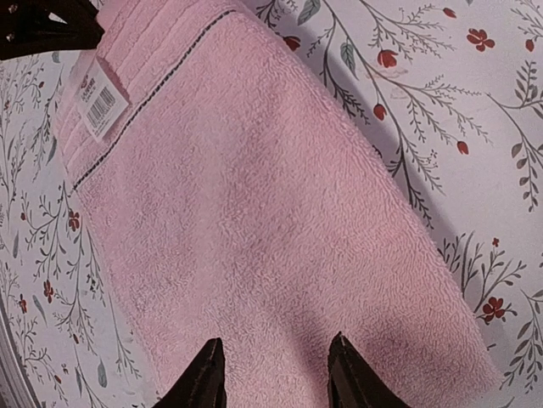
### The white tag stays put; if you carried the pink towel near column 253, row 225 there, would you move it right or left across the image?
Left

### What vertical direction in the picture is the pink towel near column 253, row 225 from the white tag, up or down?
Down

### Does a 60 millimeters forward stroke of the gripper leave the fingertips short of the pink towel near column 253, row 225?
Nope

### Would going 38 millimeters forward take the gripper's fingertips beyond the white tag?
Nope

